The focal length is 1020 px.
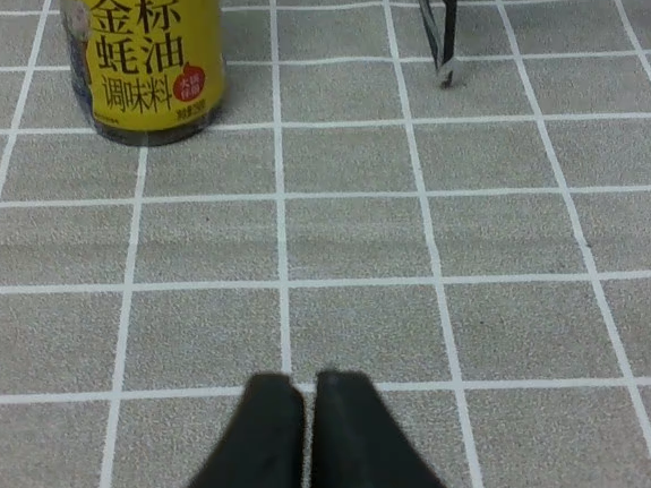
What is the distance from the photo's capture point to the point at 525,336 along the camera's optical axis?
32.3 cm

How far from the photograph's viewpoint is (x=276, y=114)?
0.400 meters

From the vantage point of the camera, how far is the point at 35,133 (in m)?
0.390

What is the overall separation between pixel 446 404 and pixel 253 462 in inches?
8.51

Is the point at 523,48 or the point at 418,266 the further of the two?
the point at 523,48

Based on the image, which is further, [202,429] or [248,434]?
[202,429]

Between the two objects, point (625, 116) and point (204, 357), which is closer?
point (204, 357)

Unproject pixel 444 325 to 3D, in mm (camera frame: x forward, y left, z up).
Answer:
(325, -37, -26)

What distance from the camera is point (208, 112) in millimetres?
386

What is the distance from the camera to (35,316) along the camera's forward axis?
0.324 m

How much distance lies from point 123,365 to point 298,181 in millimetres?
100

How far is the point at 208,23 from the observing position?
358 millimetres

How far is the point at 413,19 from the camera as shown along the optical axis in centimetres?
44.7

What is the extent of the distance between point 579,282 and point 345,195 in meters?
0.086

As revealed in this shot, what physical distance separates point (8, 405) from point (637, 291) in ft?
0.658

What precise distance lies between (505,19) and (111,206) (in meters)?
0.195

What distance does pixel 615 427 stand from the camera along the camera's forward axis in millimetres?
300

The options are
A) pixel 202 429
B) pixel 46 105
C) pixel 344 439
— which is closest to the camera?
pixel 344 439

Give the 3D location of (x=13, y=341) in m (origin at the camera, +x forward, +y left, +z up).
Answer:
(0.316, 0.097, -0.030)

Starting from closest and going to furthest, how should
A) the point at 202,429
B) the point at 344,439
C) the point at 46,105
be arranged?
the point at 344,439
the point at 202,429
the point at 46,105

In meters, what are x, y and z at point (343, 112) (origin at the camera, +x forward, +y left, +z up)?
(0.402, -0.007, 0.052)

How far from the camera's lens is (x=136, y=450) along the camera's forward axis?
290mm

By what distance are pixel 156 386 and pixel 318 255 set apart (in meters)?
0.073
